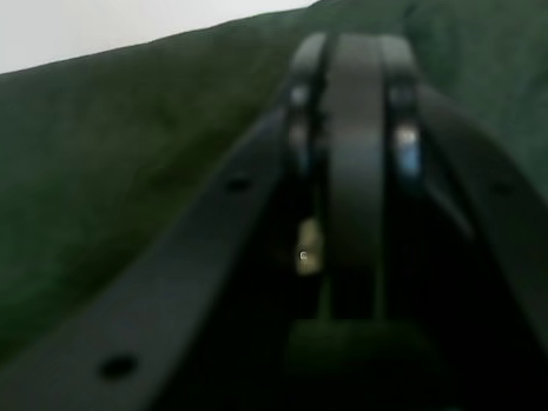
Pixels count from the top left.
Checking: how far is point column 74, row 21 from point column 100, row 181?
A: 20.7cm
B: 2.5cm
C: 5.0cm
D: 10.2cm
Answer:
C: 5.0cm
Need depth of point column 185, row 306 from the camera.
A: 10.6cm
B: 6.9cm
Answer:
B: 6.9cm
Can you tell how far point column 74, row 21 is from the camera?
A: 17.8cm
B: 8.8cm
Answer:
A: 17.8cm
